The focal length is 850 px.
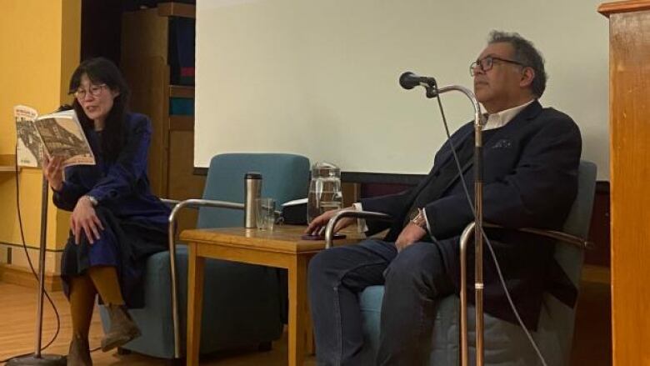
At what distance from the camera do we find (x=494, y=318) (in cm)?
226

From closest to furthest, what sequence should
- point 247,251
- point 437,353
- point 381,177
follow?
point 437,353 → point 247,251 → point 381,177

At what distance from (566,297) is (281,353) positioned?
58.0 inches

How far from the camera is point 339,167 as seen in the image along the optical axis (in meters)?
3.43

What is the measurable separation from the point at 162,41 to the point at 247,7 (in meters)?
1.73

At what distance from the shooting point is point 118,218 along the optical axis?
312 centimetres

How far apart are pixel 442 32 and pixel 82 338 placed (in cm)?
169

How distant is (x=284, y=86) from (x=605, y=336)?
1672 mm

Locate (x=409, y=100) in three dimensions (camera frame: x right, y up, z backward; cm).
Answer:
(32, 31, -319)

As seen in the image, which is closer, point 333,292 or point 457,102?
point 333,292

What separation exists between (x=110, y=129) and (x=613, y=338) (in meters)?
2.22

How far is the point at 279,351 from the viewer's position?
3512mm

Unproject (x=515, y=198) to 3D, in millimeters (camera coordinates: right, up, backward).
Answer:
(505, -40, -2240)

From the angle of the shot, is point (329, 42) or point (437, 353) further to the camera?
point (329, 42)

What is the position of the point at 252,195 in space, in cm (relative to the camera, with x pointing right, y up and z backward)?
(-26, -5, -305)

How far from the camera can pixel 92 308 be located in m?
3.03

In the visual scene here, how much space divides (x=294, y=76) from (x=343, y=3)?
406 millimetres

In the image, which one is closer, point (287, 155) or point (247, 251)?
point (247, 251)

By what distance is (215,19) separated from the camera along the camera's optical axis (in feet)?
13.4

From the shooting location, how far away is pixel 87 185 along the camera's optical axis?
10.4 feet

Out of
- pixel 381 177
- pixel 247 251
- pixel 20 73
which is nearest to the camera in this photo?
pixel 247 251

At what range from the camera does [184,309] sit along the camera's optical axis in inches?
124

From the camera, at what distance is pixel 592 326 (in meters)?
3.18
